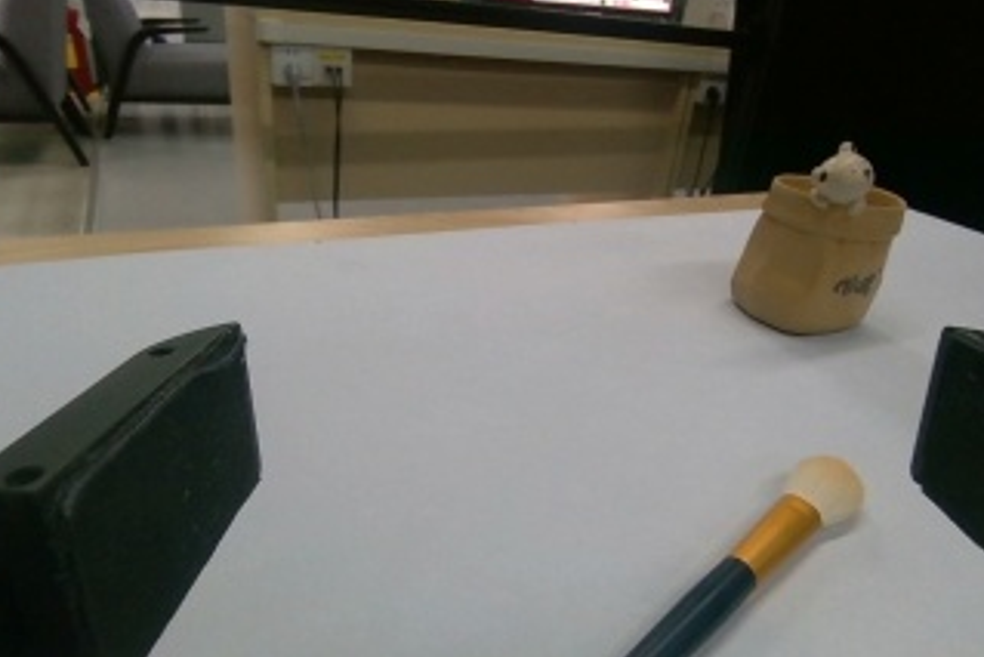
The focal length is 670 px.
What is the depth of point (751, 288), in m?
0.394
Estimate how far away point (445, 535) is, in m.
0.221
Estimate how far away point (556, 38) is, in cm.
167.7
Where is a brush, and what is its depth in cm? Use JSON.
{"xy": [723, 584], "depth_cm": 19.7}
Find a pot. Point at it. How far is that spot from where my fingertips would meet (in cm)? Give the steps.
Where the fingertips would meet: pixel (575, 351), depth ≈ 11.2 cm
Pot: pixel (812, 254), depth ≈ 36.6 cm
Ahead = object depth − fingertip depth = 36.6 − 11.2 = 25.4 cm
Right of the fingertips ≈ 15.3 cm
Down from the fingertips ≈ -4.9 cm
Total distance = √(ahead² + right² + down²) = √(25.4² + 15.3² + (-4.9)²) = 30.1 cm
